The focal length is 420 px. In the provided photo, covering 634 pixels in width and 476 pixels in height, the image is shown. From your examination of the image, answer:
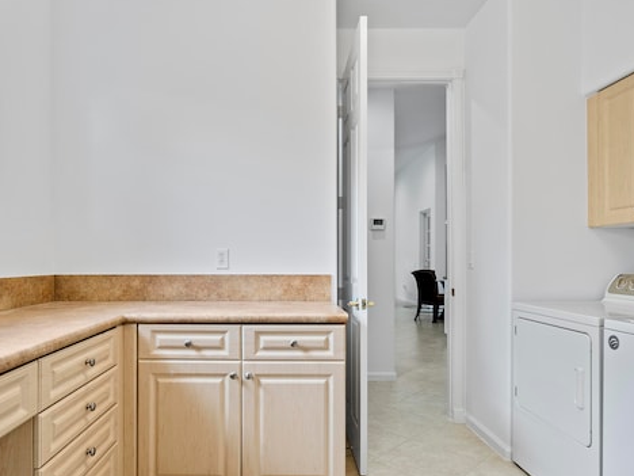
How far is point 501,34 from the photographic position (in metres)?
2.65

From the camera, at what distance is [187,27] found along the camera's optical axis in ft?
7.92

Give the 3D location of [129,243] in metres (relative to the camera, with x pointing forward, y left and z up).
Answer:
(2.32, 1.09, -0.03)

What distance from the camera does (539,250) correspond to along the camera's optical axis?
8.17 feet

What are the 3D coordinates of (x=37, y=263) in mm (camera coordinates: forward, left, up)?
(2129, 1519, -140)

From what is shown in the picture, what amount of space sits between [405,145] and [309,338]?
7.06 meters

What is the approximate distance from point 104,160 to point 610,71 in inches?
110

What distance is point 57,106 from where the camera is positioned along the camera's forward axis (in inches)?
91.8

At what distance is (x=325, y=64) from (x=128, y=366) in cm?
193

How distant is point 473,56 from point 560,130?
2.81 ft

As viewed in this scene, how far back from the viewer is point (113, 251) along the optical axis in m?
2.31

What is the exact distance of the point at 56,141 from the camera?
7.60 feet

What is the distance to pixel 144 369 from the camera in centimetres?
173

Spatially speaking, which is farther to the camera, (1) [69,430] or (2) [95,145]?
(2) [95,145]

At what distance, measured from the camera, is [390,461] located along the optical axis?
7.68ft

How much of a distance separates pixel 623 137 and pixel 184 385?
98.7 inches

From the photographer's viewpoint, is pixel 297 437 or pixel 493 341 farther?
pixel 493 341

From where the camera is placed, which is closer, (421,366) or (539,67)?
(539,67)

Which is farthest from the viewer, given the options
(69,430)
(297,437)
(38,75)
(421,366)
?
(421,366)

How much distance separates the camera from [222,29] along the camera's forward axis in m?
2.43

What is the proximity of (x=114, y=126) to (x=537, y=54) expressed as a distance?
2471mm

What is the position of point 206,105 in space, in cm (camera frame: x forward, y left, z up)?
(240, 65, 77)

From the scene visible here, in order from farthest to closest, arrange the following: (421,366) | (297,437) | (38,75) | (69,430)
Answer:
(421,366) > (38,75) > (297,437) > (69,430)
